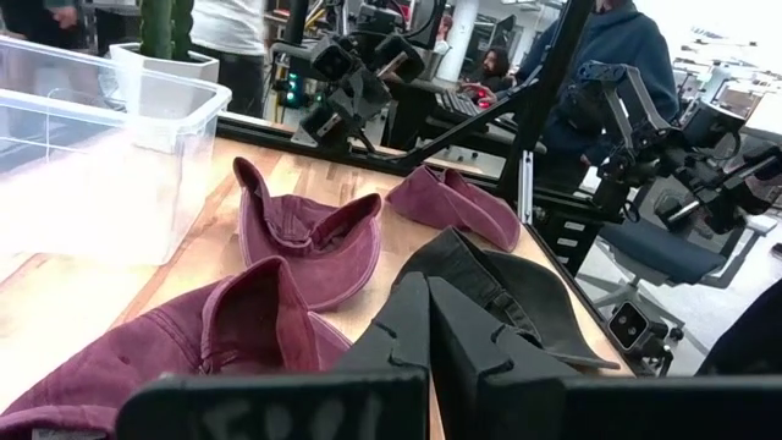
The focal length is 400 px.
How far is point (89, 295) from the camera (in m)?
0.32
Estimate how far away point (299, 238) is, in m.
0.46
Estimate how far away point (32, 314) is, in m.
0.28
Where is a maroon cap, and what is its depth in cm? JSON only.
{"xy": [235, 329], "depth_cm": 27.7}
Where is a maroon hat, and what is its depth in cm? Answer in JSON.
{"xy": [324, 237], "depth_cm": 45.8}
